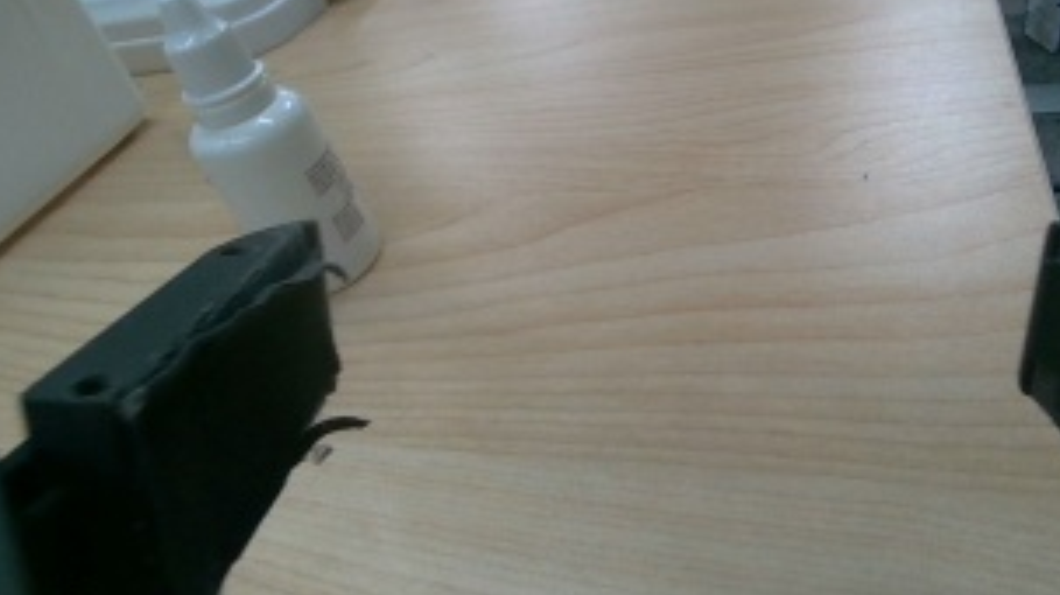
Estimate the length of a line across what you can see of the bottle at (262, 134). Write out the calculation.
True span ≈ 2.9 cm
Edge pixels: (208, 170), (307, 105)
Apparent span = sqrt((307 - 208)^2 + (170 - 105)^2) = 118 px
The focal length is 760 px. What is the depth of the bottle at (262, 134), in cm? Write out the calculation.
Depth = focal length * true span / apparent span = 760 * 2.9 / 118 = 18.7 cm
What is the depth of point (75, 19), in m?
0.302
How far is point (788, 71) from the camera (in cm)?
25.3
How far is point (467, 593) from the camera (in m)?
0.139
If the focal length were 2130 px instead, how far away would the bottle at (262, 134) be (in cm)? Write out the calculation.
Depth = focal length * true span / apparent span = 2130 * 2.9 / 118 = 52.3 cm
